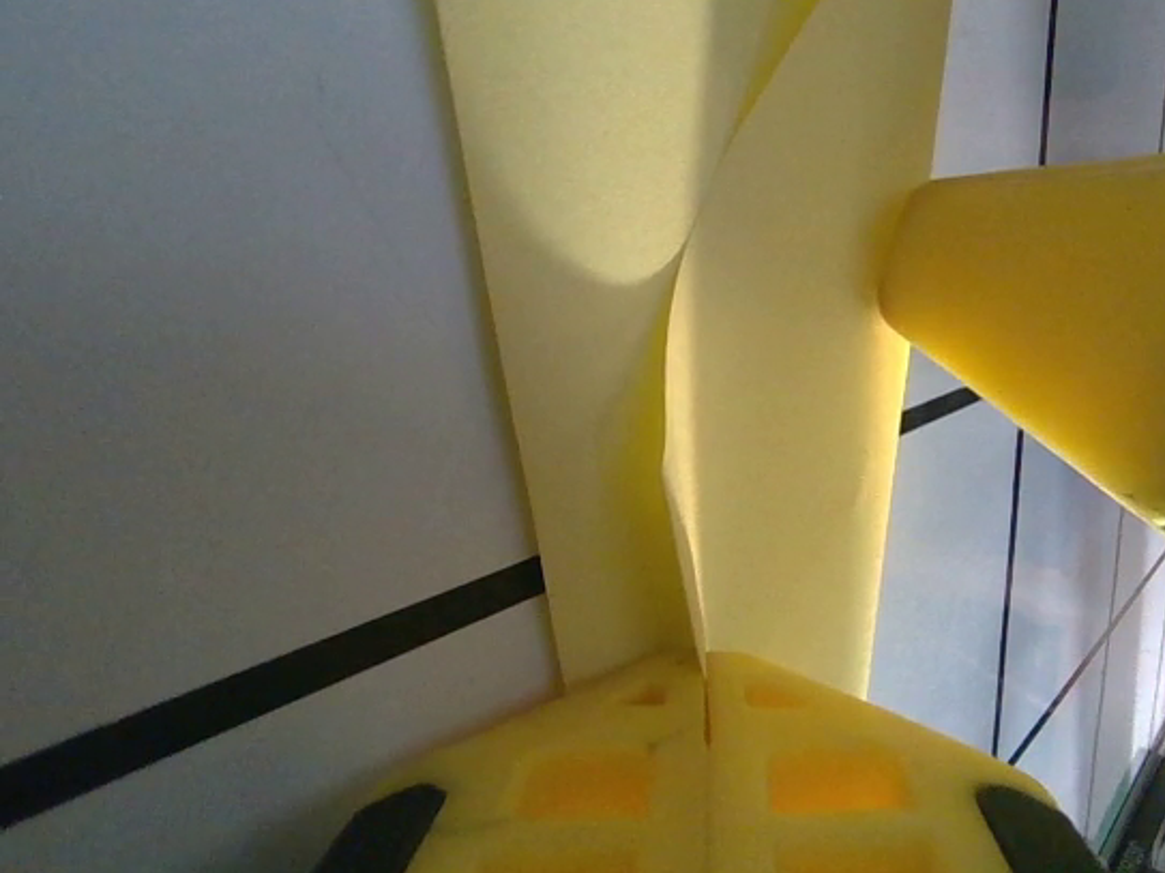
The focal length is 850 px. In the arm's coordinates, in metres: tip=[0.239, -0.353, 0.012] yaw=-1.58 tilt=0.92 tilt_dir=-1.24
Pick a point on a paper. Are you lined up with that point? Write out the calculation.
Paper: at (646, 20)
Going straight down, the gripper lands at: (662, 679)
Offset right in the picture ≈ -0.004 m
Offset up in the picture ≈ 0.070 m
Picture right, in the arm's axes = (cos(yaw), sin(yaw)) = (cos(-1.58), sin(-1.58)) = (-0.009, -1.000)
Picture up, in the arm's axes = (-sin(yaw), cos(yaw)) = (1.000, -0.009)
Move = offset right * picture right + offset up * picture up = -0.004 * (-0.009, -1.000) + 0.070 * (1.000, -0.009) = (0.070, 0.003) m
Goal = tip + move = (0.239, -0.353) + (0.070, 0.003) = (0.309, -0.350) m
Distance to move = sqrt(0.070^2 + 0.003^2) = 0.070 m
Lined up (within 0.02 m)? 0.070 >= 0.02, so no
